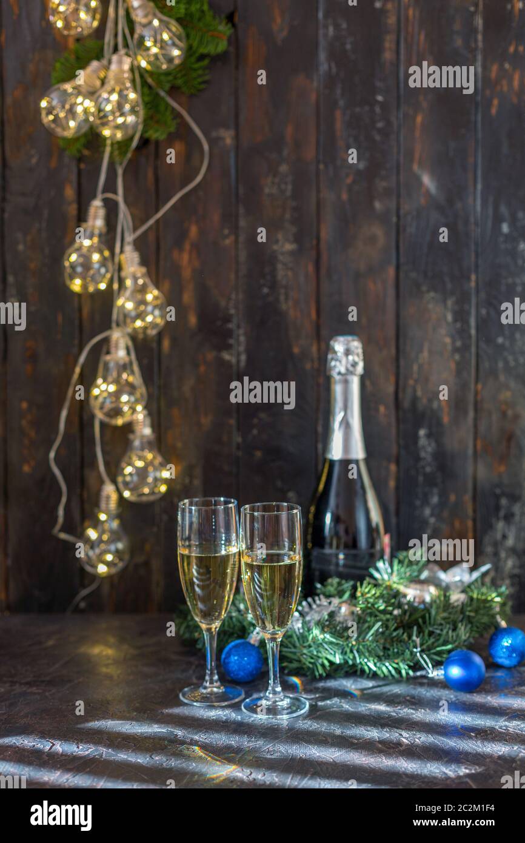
(1) How far does the camera sit from the surface at (475,348) (m)?
Solution: Approx. 1.48 m
(2) Which of the champagne flute at pixel (271,591) and the champagne bottle is at the front, depth-wise?
Solution: The champagne flute
(3) what depth is the light bulb shaped lamp at pixel (105,537) at
Answer in m.
Solution: Approx. 1.44 m
(4) Range to the evergreen garland at pixel (373,626) (m)?
Solution: Approx. 1.25 m
(5) Does the gap between the lens and the surface at (425,389) exceed 1 m? Answer yes or no.
Solution: Yes
(6) More than 0.8 m between the camera and the surface at (156,392)? Answer yes or no.
Solution: Yes
(7) Camera-to-surface at (347,119) range (m)?
Solution: Approx. 1.46 m
